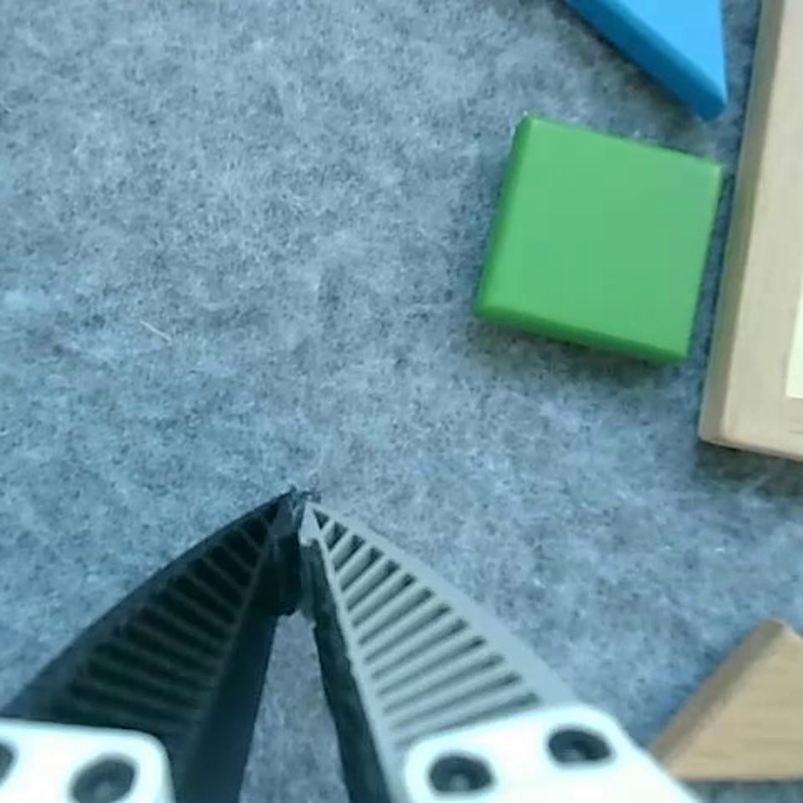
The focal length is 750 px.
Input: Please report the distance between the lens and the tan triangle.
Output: About 12.0 cm.
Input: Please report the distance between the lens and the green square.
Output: About 12.6 cm.
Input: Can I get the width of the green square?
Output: Looks like 3.6 cm.
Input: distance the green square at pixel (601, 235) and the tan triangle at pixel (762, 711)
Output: Roughly 8.1 cm.
